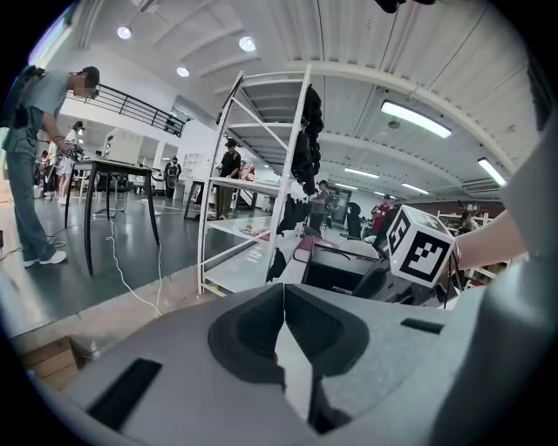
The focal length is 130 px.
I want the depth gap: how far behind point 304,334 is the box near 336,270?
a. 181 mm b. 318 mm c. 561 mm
a
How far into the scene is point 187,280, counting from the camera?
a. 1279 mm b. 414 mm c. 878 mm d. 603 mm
c
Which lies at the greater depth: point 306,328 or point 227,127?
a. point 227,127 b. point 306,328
a
